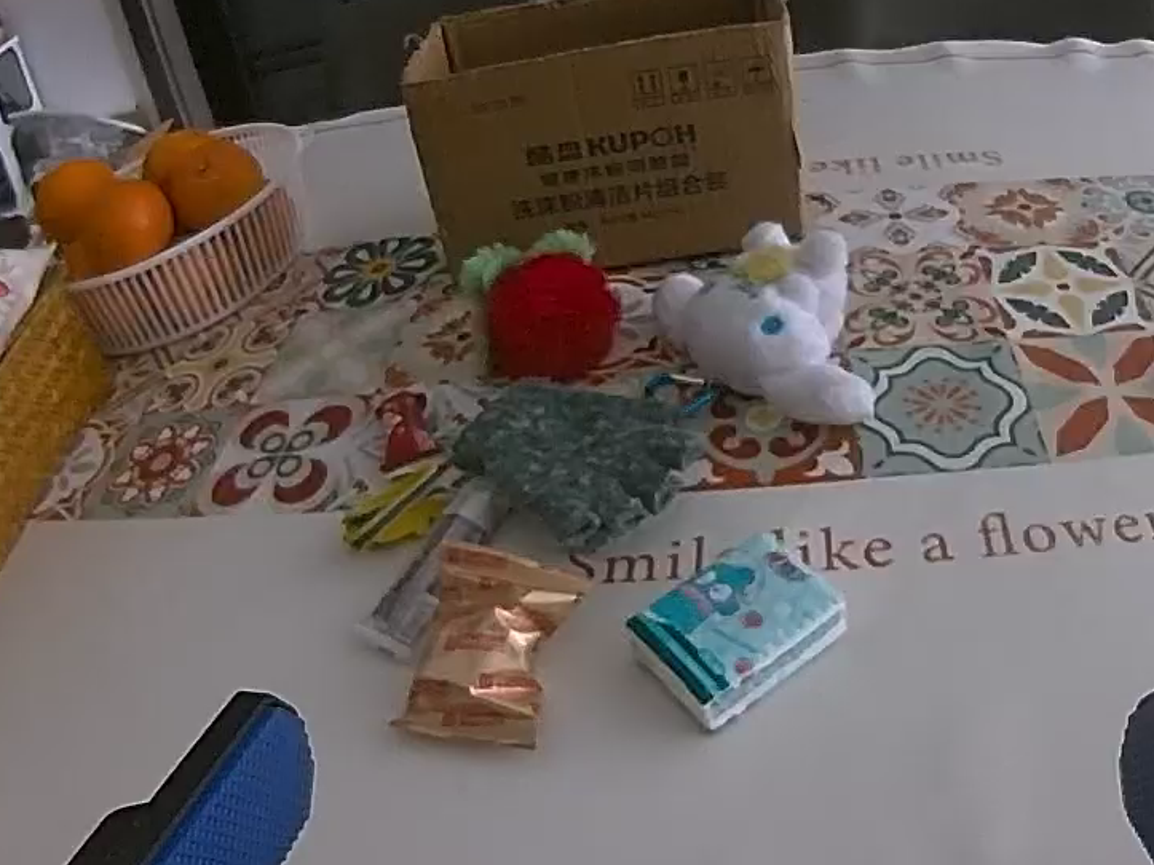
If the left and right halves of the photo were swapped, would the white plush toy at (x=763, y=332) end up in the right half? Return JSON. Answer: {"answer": "no"}
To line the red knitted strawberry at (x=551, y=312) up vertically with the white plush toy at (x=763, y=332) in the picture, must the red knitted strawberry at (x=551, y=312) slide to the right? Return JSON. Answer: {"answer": "yes"}
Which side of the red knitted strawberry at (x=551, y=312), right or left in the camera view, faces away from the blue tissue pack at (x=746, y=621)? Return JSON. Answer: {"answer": "left"}
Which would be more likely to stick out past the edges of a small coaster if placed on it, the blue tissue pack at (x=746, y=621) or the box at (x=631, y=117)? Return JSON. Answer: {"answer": "the box"}
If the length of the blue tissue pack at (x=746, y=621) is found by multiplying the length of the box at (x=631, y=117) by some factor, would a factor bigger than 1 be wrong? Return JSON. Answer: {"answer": "yes"}
